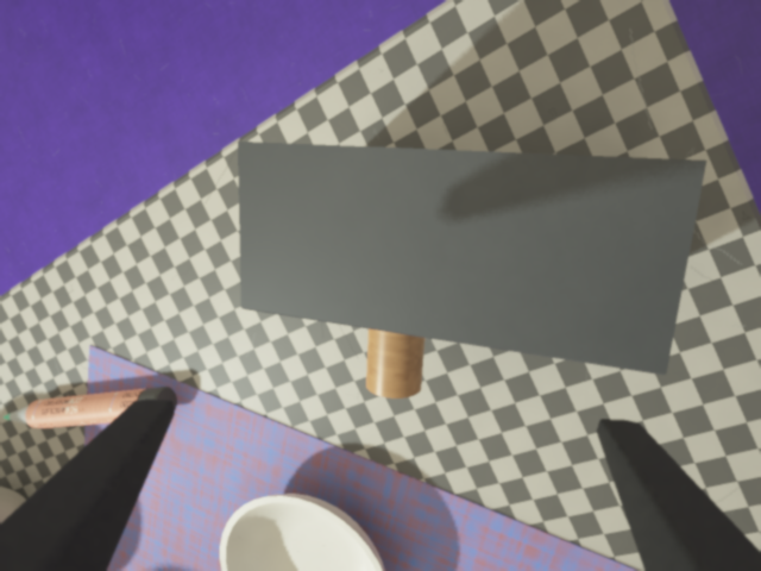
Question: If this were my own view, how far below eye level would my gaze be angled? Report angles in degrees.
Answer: 67

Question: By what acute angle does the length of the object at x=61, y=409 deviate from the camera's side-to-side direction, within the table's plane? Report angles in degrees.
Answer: 13

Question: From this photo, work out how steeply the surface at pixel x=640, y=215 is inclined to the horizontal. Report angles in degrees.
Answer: 0

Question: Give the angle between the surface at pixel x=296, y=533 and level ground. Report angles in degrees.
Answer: 0

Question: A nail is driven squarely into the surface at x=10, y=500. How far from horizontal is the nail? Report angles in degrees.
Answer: 41

